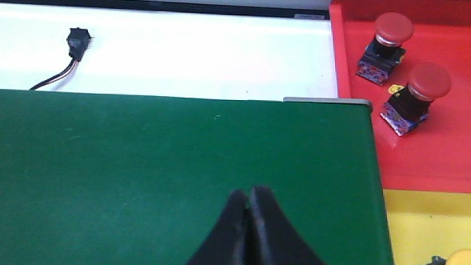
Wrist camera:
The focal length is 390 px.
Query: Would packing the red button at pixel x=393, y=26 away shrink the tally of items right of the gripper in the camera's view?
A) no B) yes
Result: B)
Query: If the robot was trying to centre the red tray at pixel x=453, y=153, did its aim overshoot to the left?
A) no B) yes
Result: B)
